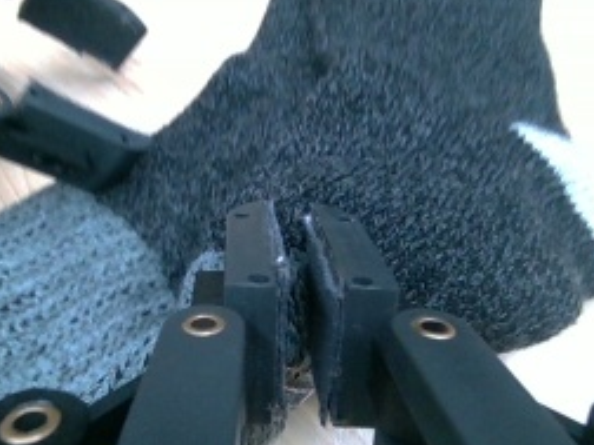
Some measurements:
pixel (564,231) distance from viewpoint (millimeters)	125
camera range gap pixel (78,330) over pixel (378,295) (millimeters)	35
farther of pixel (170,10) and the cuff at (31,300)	pixel (170,10)
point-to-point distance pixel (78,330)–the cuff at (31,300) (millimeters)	14
